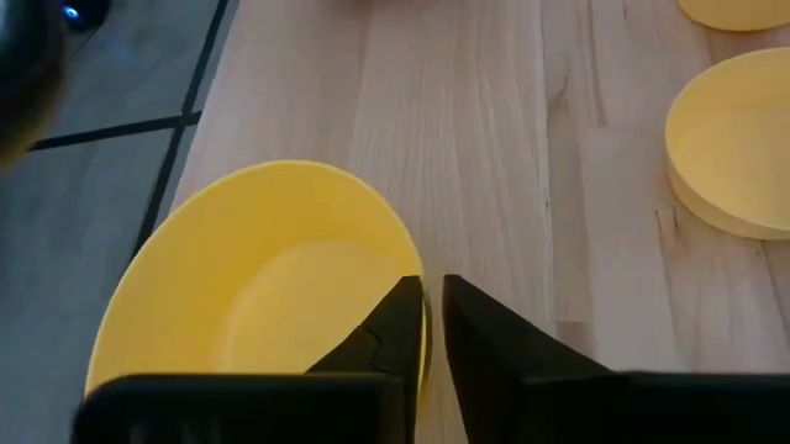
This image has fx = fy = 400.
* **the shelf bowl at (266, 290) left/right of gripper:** Left.
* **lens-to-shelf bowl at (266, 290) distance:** 16 cm.
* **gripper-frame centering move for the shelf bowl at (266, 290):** Left: 6 cm, down: 2 cm.
